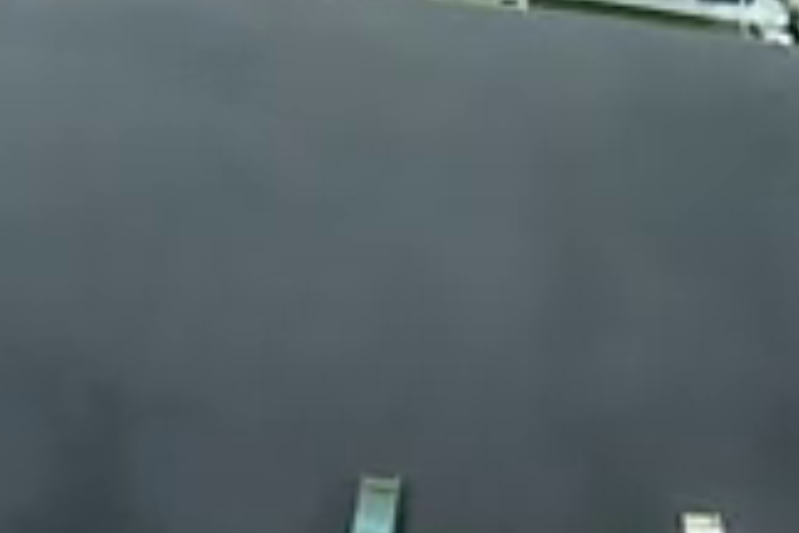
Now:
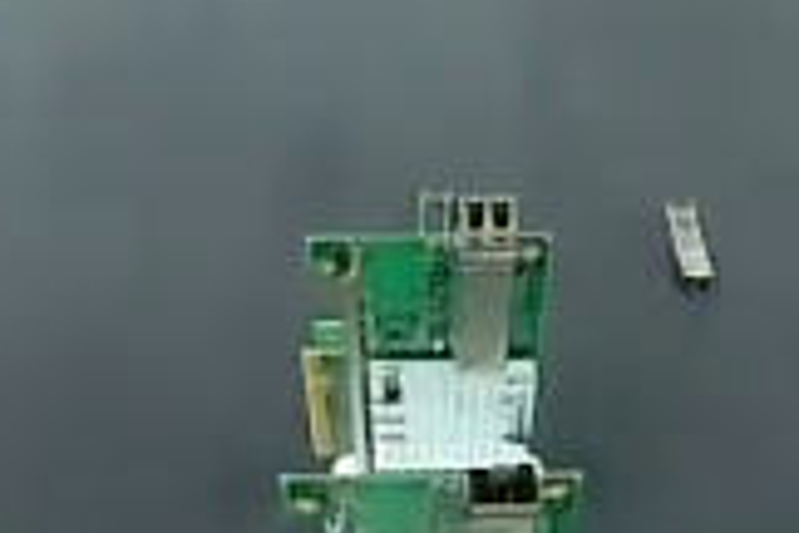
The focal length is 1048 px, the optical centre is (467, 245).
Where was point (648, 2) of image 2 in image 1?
[667, 209]
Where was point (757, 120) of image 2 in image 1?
[796, 387]
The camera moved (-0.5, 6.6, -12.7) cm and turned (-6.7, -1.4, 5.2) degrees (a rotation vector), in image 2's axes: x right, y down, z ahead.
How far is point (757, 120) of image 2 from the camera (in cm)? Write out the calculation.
Match in image 1: (796, 387)
Lens distortion: too large to triangulate
Estimated depth ≈ 55.8 cm
